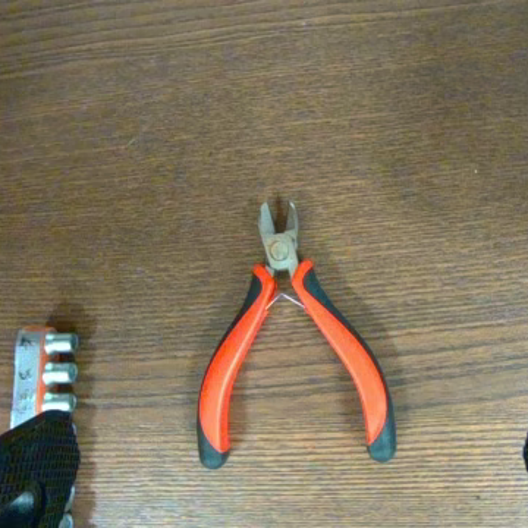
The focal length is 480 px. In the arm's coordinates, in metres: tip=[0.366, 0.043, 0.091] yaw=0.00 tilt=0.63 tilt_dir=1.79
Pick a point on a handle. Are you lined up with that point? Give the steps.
Handle: at (354, 352)
Where the gripper would land if it went straight down: (341, 388)
Offset right in the picture ~ 0.005 m
Offset up in the picture ~ 0.015 m
Picture right, in the arm's axes = (cos(yaw), sin(yaw)) = (cos(0.00), sin(0.00)) = (1.000, 0.000)
Picture up, in the arm's axes = (-sin(yaw), cos(yaw)) = (0.000, 1.000)
Move = offset right * picture right + offset up * picture up = 0.005 * (1.000, 0.000) + 0.015 * (0.000, 1.000) = (0.005, 0.015) m
Goal = tip + move = (0.366, 0.043) + (0.005, 0.015) = (0.371, 0.058) m
Length of the move = sqrt(0.005**2 + 0.015**2) = 0.016 m
Lined up (within 0.02 m)? 0.016 < 0.02, so yes
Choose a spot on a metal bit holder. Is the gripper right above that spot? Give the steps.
Metal bit holder: at (44, 349)
Where the gripper would land if it went straight down: (341, 388)
Offset right in the picture ~ -0.122 m
Offset up in the picture ~ 0.014 m
Picture right, in the arm's axes = (cos(yaw), sin(yaw)) = (cos(0.00), sin(0.00)) = (1.000, 0.000)
Picture up, in the arm's axes = (-sin(yaw), cos(yaw)) = (0.000, 1.000)
Move = offset right * picture right + offset up * picture up = -0.122 * (1.000, 0.000) + 0.014 * (0.000, 1.000) = (-0.122, 0.014) m
Goal = tip + move = (0.366, 0.043) + (-0.122, 0.014) = (0.244, 0.057) m
Length of the move = sqrt((-0.122)**2 + 0.014**2) = 0.123 m
Lined up (within 0.02 m)? 0.123 >= 0.02, so no
